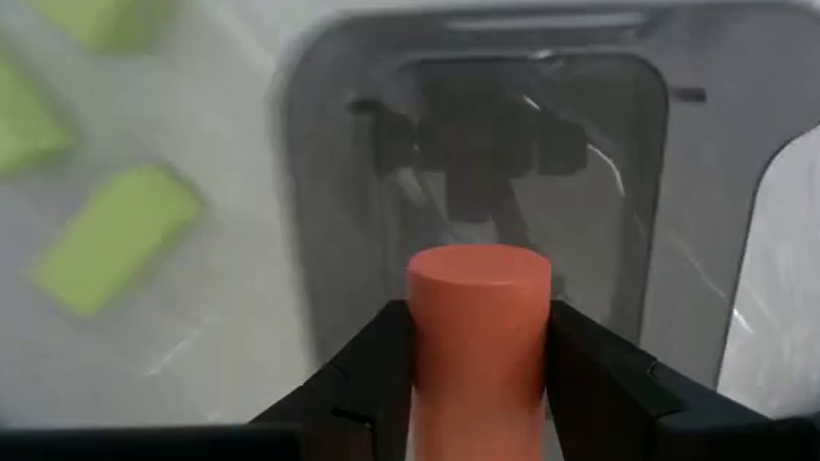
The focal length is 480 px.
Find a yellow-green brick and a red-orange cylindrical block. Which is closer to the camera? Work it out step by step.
Yellow-green brick: at (141, 210), depth ≈ 18.9 cm
Red-orange cylindrical block: at (479, 284), depth ≈ 8.8 cm
Compare the depths: 8.8 < 18.9
Closer: red-orange cylindrical block
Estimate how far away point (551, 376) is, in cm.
9.6
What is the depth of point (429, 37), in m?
0.186
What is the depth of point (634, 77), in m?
0.187
